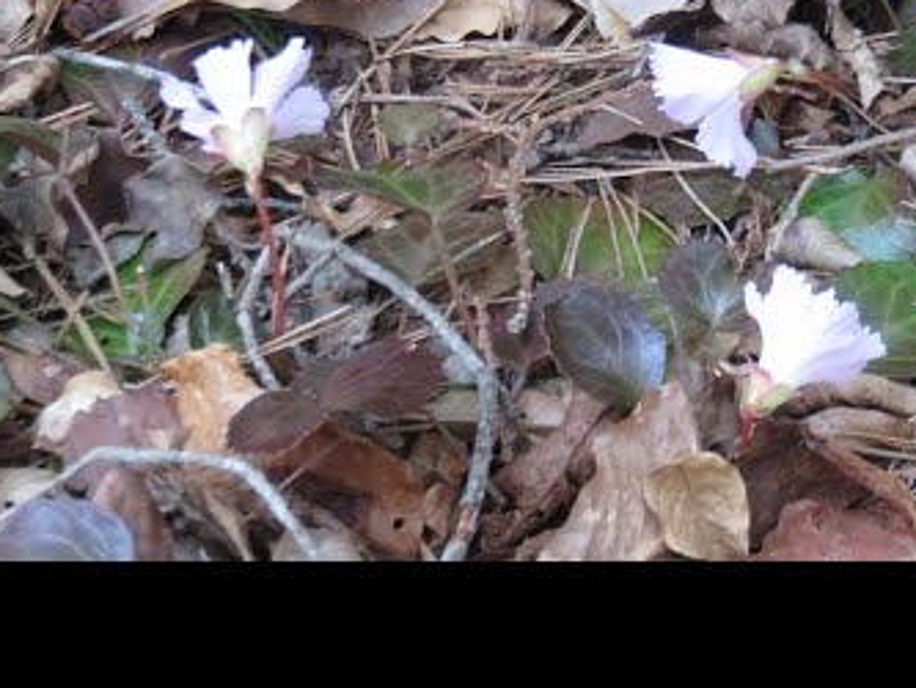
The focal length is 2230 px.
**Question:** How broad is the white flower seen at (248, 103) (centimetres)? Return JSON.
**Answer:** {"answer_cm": 2.6}

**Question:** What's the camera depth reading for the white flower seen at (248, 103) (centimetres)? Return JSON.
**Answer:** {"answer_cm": 37.0}

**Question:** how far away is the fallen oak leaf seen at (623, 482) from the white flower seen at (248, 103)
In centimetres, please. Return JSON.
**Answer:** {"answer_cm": 8.9}

